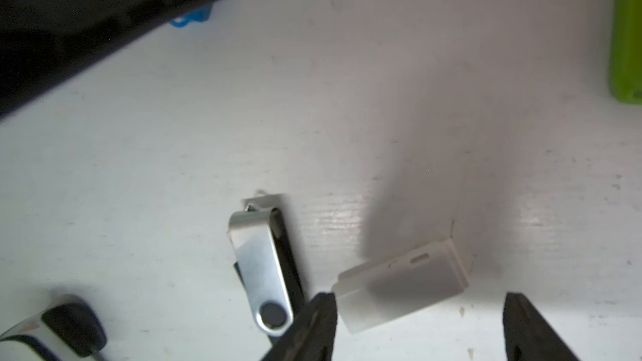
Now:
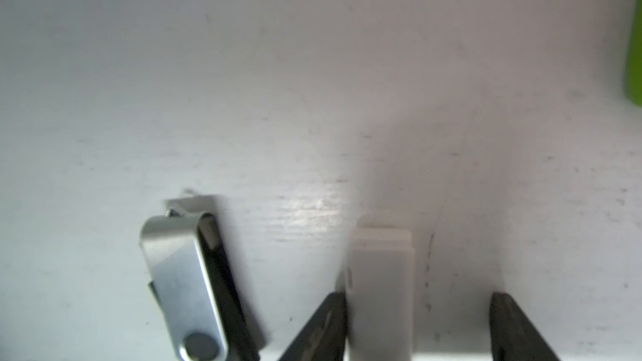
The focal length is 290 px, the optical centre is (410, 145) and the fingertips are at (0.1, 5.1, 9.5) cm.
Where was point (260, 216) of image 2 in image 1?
[314, 210]
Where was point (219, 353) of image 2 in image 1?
[287, 320]
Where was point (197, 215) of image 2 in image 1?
[268, 210]
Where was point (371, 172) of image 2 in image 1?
[400, 170]
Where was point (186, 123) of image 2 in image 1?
[259, 139]
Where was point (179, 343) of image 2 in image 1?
[257, 312]
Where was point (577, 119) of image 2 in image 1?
[570, 117]
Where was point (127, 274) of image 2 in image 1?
[216, 258]
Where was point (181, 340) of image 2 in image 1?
[258, 309]
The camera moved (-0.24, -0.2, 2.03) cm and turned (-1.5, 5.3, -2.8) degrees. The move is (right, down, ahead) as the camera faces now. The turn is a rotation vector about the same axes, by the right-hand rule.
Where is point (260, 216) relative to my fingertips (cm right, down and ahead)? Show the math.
In image 1: (314, 210)
Lens distortion: small
Without the rotation = (314, 210) rotated by (1.5, -5.3, 2.8) degrees = (281, 199)
Parallax in x = 281 − 260 = 21 px
Pixels from centre = 281 − 410 = -129 px
Depth = (focal length × move right − pixels from centre × move ahead) ÷ parallax = (290 × (-0.24) − (-129) × 2.03) ÷ 21 = (-69.6 − (-261.87)) ÷ 21 = 192.27 ÷ 21 = 9.2 cm
Right of the camera = (x − centre x) × depth ÷ focal length = (260 − 410) × 9.2 ÷ 290 = -4.8 cm
Down from the camera = (y − centre y) × depth ÷ focal length = (216 − 145) × 9.2 ÷ 290 = 2.3 cm
From the fingertips = (right, down, depth) − fingertips = (-4.8, 2.3, 9.2) − (0.1, 5.1, 9.5) = (-4.9, -2.8, -0.3) cm
Is that point where the fingertips would close? no
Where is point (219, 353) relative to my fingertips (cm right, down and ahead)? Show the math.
In image 1: (287, 320)
Lens distortion: small
Without the rotation = (287, 320) rotated by (1.5, -5.3, 2.8) degrees = (248, 311)
Parallax in y = 311 − 353 = -42 px
Pixels from centre = 311 − 145 = 166 px
Depth = (focal length × move down − pixels from centre × move ahead) ÷ parallax = (290 × (-0.2) − 166 × 2.03) ÷ (-42) = (-58 − 336.98) ÷ (-42) = -394.98 ÷ (-42) = 9.4 cm
Right of the camera ≈ -6.2 cm
Down from the camera ≈ 6.3 cm
From the fingertips = (right, down, depth) − fingertips = (-6.2, 6.3, 9.4) − (0.1, 5.1, 9.5) = (-6.3, 1.2, -0.1) cm
Is that point where the fingertips would close? no
